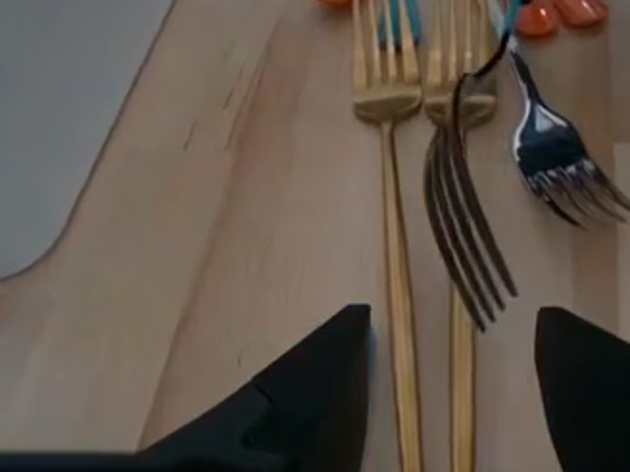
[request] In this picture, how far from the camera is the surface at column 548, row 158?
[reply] about 8.2 in
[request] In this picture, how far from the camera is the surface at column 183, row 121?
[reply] about 10.0 in
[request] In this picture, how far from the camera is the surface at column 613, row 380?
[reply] about 2.8 in
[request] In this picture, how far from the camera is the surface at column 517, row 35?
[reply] about 9.5 in
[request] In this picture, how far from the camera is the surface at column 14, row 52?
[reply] about 8.5 in
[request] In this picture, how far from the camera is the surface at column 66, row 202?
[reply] about 9.6 in
